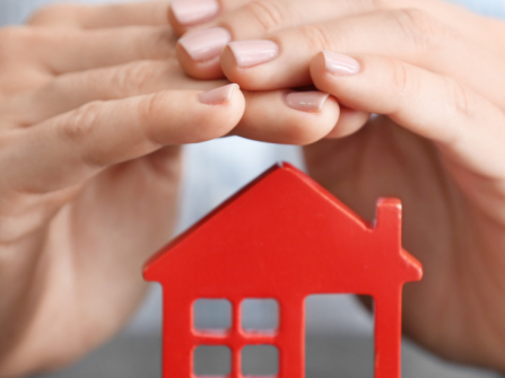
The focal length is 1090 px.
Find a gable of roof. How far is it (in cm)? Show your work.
Location: (285, 243)
Edges: (145, 265), (398, 236)
Size in pixels = √((398 - 145)² + (265 - 236)²) = 255 px
Real size ≈ 5.7 cm
Depth = focal length · real size / size in pixels = 1090 · 5.7 / 255 = 24.4 cm
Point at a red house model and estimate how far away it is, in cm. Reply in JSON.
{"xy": [280, 270], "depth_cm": 24.4}
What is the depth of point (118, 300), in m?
0.31
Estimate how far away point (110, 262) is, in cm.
30.9
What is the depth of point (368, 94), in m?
0.23
